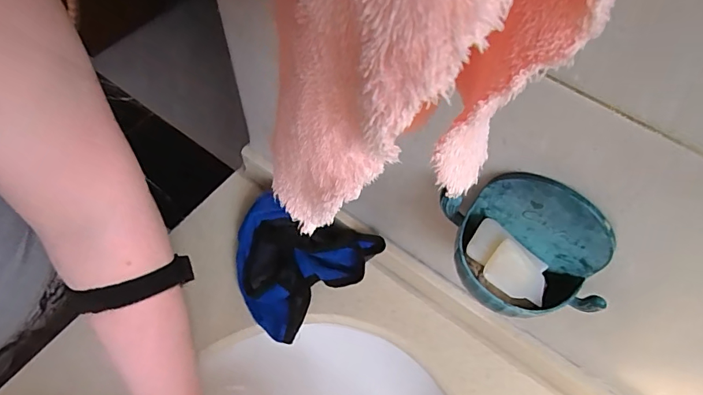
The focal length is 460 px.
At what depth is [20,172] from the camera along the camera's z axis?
27.2 centimetres

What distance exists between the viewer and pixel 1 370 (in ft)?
1.574

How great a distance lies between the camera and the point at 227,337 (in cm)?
46.7

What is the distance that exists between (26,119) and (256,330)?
296 millimetres

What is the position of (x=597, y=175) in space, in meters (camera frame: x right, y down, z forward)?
(0.140, -0.012, 0.258)

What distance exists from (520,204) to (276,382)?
0.379 metres

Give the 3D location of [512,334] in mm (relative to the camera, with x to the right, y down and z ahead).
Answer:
(159, 135, 446)

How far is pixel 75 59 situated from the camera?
27.4cm

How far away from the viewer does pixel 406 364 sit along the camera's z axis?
571 millimetres

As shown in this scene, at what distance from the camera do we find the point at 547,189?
27.9cm

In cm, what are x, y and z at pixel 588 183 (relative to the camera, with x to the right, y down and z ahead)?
(13.9, -0.8, 26.5)

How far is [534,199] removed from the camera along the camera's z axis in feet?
0.957

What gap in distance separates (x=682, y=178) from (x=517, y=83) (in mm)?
185

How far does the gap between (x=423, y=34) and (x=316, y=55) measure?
39 mm

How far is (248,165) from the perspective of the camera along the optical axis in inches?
21.89

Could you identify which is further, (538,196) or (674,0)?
(538,196)

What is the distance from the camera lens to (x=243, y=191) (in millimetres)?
566

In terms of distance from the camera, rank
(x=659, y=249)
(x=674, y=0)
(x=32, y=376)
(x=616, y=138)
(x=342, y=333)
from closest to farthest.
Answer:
1. (x=674, y=0)
2. (x=616, y=138)
3. (x=659, y=249)
4. (x=32, y=376)
5. (x=342, y=333)

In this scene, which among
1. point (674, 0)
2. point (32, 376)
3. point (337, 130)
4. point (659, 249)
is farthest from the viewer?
point (32, 376)

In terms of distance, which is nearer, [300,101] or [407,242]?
[300,101]

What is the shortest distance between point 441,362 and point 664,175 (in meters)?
0.302

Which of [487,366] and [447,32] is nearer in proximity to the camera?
[447,32]
